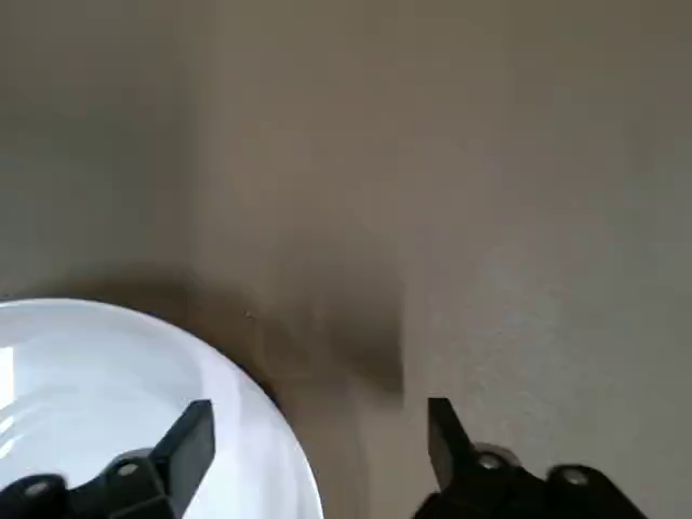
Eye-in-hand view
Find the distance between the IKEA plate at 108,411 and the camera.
approximately 0.163 meters
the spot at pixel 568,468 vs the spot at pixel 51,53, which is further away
the spot at pixel 51,53
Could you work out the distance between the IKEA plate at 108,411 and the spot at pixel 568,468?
approximately 0.160 meters
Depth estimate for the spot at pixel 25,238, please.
approximately 0.157 meters
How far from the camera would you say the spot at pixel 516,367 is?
approximately 0.171 meters
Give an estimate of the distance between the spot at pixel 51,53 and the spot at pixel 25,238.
approximately 0.069 meters
